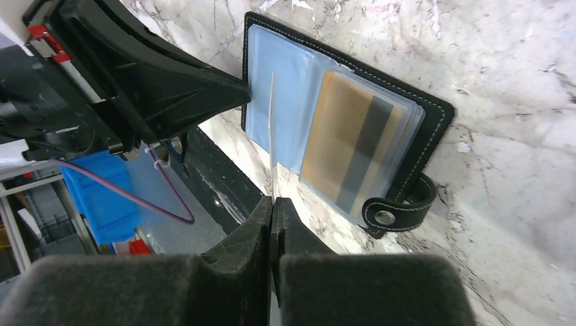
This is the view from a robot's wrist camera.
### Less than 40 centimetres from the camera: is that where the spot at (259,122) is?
Yes.

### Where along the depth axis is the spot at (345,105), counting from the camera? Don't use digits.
Seventeen centimetres.

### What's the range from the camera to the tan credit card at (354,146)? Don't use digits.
Eighteen centimetres.

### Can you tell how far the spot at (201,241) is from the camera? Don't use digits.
Forty-nine centimetres.

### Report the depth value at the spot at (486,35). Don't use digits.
Twelve centimetres.

